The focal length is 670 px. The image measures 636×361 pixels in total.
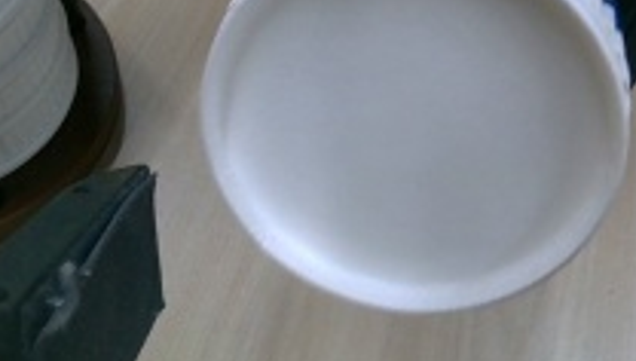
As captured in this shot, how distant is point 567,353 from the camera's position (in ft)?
0.615

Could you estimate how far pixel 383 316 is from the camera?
0.186 meters

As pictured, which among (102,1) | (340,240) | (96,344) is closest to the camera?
(96,344)

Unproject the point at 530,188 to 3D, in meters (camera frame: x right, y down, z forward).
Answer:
(0.029, 0.001, 0.090)

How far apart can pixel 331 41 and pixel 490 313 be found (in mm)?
128

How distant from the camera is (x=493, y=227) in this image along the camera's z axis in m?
0.094

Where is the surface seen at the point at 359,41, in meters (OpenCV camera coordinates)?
(0.005, -0.018, 0.085)

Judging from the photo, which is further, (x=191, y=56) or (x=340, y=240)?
(x=191, y=56)

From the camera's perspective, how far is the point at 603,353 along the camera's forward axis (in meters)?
0.189

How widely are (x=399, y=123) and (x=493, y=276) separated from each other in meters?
0.027

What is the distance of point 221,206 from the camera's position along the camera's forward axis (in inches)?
7.76

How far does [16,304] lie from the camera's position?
0.064m

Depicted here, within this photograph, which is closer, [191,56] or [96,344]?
[96,344]

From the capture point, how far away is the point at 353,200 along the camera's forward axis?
3.79 inches

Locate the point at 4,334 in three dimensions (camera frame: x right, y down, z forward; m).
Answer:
(-0.029, 0.014, 0.064)

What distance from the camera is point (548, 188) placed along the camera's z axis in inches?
3.51

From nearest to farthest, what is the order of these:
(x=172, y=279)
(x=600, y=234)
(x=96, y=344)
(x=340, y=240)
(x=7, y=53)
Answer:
(x=96, y=344), (x=340, y=240), (x=7, y=53), (x=172, y=279), (x=600, y=234)

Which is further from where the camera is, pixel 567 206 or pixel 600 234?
pixel 600 234

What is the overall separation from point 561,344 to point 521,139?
0.122m

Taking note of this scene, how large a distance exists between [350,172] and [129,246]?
0.103ft

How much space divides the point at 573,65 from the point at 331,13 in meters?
0.031

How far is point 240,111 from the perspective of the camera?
0.093m
